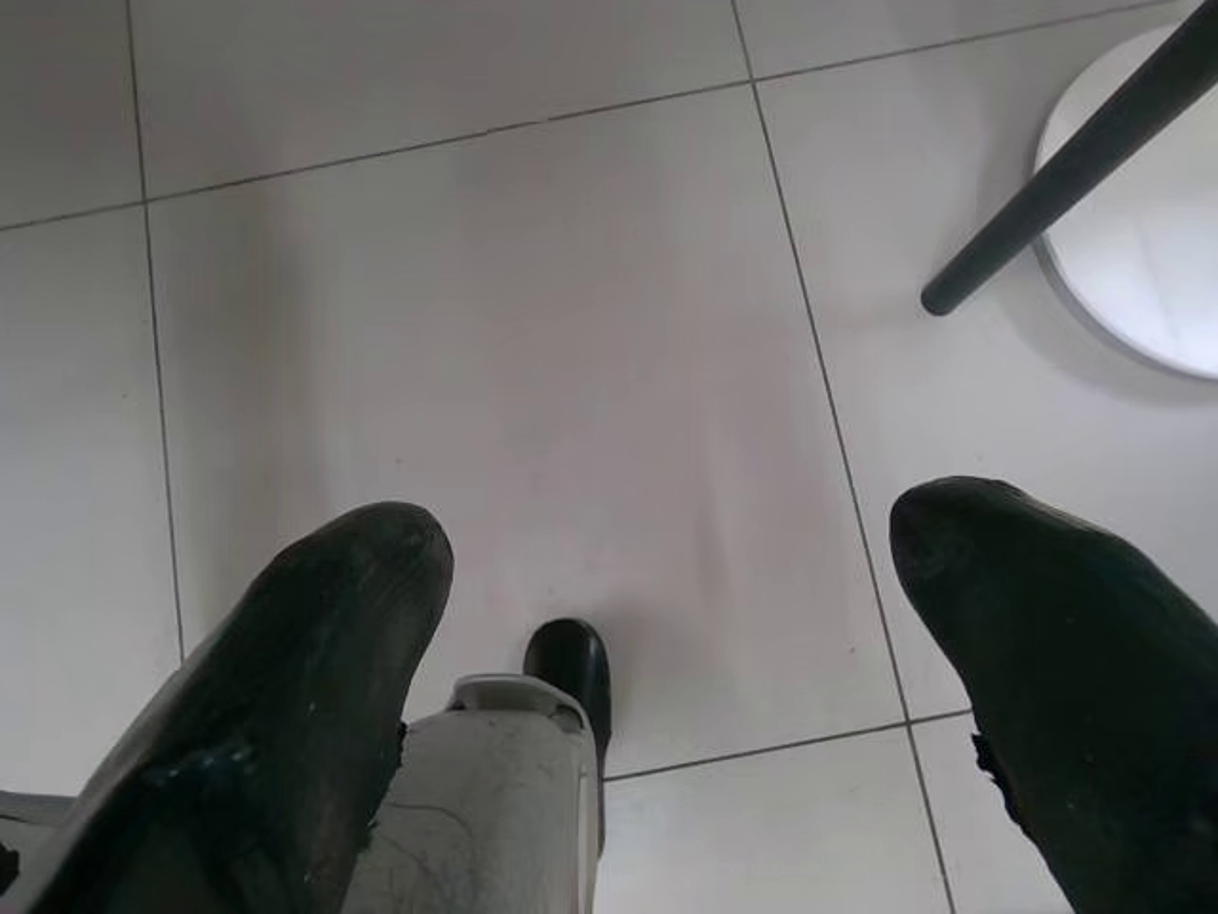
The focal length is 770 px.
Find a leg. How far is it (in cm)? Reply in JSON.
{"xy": [1182, 71], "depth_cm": 33.8}
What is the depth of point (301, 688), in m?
0.062
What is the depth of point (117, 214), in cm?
71.6
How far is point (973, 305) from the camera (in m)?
0.655
